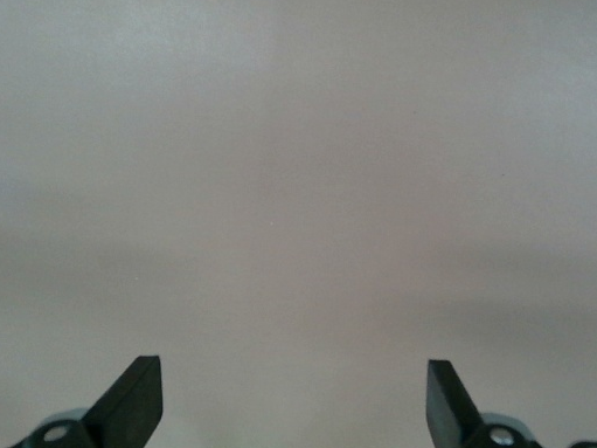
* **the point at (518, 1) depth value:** 477mm.
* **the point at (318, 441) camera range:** 637mm.
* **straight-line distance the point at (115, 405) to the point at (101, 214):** 520mm.
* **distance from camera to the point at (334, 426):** 628mm.
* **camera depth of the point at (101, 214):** 598mm.
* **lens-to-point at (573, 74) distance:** 487mm.
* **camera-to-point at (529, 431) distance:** 592mm.
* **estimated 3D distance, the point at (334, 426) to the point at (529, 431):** 261mm.
